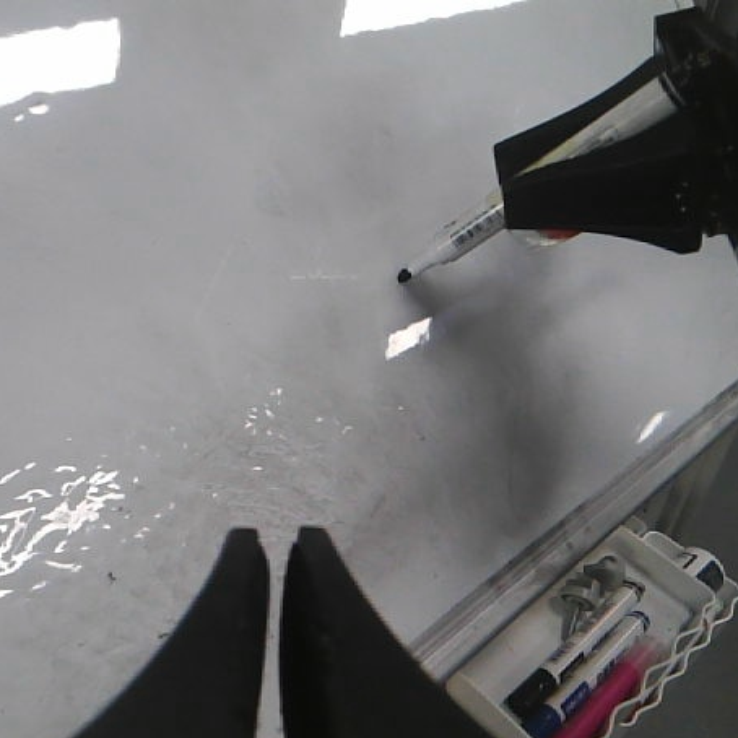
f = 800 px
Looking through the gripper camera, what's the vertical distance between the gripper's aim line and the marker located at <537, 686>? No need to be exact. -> 11 inches down
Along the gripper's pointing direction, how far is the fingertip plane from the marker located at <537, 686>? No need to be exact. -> 12 inches
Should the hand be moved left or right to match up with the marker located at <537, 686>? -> right
